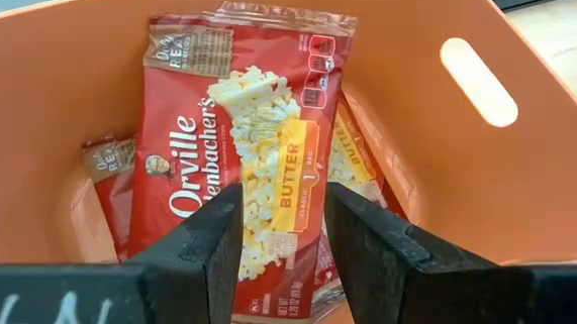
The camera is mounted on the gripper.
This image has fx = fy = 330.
Seen from the wrist camera, is moving the orange basket located at (37, 66) toward the packet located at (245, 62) a move to the right or to the left?
right

So if the arm pushes the gripper 2 inches forward, do the fingertips end up past the orange basket located at (37, 66) or not? Return a boolean.
False

Considering only down and up in the image, which one backs the gripper off from the packet?
down

